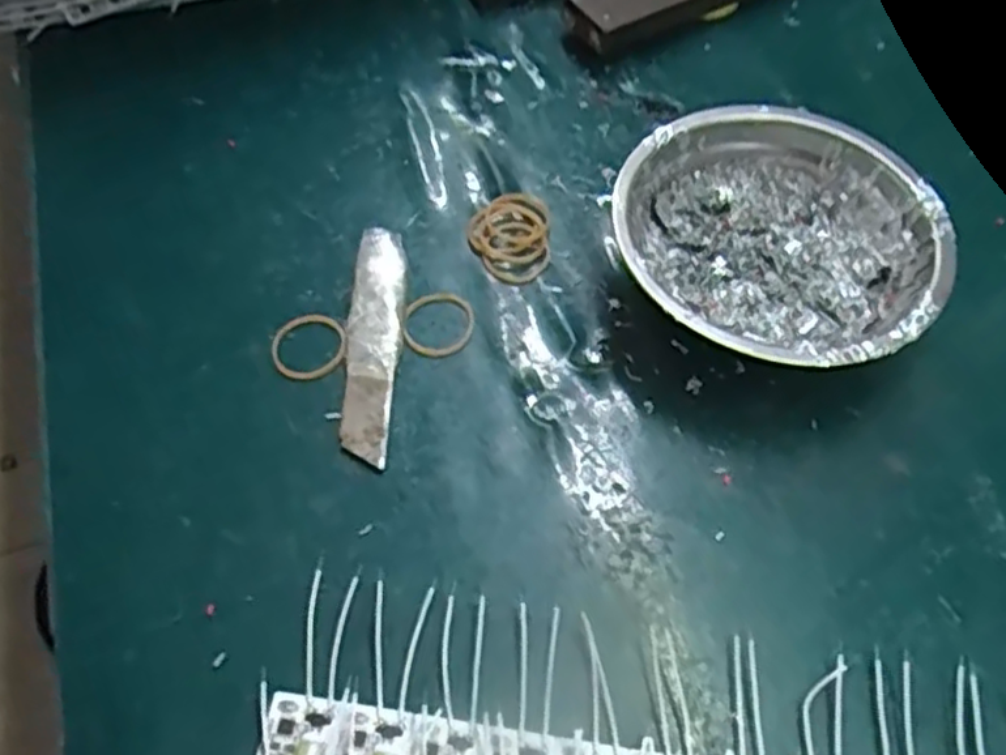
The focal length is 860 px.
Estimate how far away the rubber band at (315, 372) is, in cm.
34.1
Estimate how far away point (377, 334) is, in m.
0.333
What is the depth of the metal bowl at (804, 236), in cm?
34.4
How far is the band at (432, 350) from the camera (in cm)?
34.7
